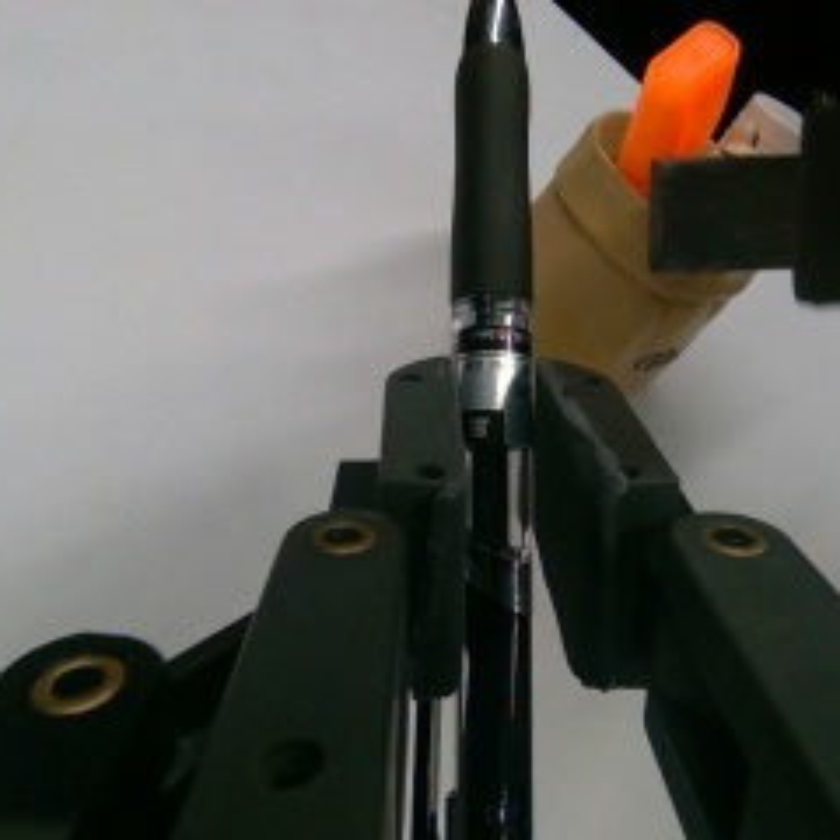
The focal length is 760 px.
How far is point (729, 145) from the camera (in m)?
0.195
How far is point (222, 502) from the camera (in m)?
0.188
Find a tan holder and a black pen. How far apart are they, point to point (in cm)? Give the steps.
Tan holder: at (624, 313), depth ≈ 22.5 cm
Black pen: at (488, 211), depth ≈ 9.3 cm
Offset across the image ≈ 5.0 cm
Depth offset = 22.5 - 9.3 = 13.2 cm
Distance = sqrt(offset across the image^2 + depth offset^2) = sqrt(5.0^2 + 13.2^2) = 14.1 cm
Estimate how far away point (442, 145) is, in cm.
33.8
